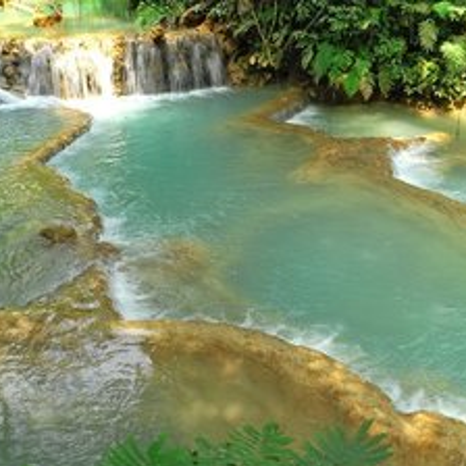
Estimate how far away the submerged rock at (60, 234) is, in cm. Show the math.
Edge pixels: (38, 233), (77, 233)
Actual size ≈ 35.5 cm
Apparent size = 77 − 38 = 39 px
Focal length ≈ 790 px
Distance = focal length × actual size ÷ apparent size = 790 × 35.5 ÷ 39 = 719.1 cm
